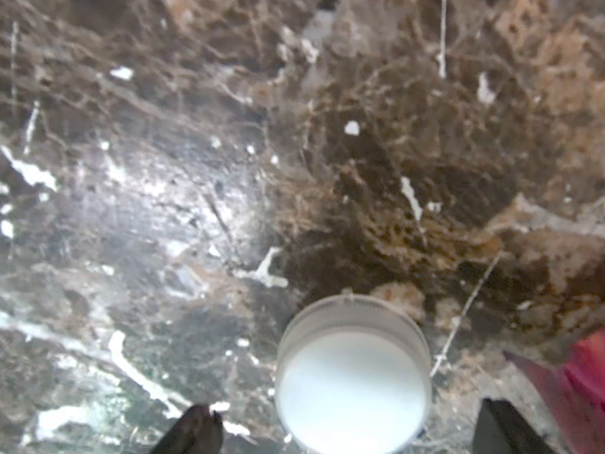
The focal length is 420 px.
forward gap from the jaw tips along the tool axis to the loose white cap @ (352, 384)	1.0 cm.
